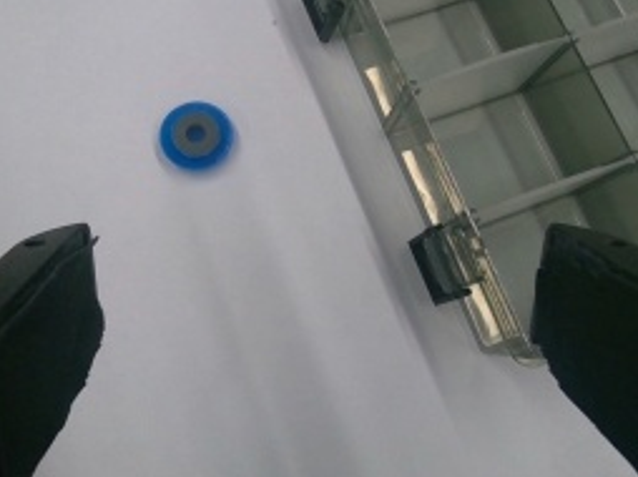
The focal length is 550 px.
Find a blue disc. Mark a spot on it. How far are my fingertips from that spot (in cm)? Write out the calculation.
Where the fingertips would meet: pixel (308, 247), depth ≈ 11.2 cm
Blue disc: pixel (197, 129), depth ≈ 21.8 cm
Forward = object depth - fingertip depth = 21.8 - 11.2 = 10.6 cm
Right of the fingertips ≈ -3.6 cm
Down from the fingertips ≈ -4.1 cm
Total distance = √(forward² + right² + down²) = √(10.6² + (-3.6)² + (-4.1)²) = 11.9 cm
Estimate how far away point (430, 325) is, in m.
0.209
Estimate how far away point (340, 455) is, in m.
0.196
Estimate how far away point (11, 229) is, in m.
0.212
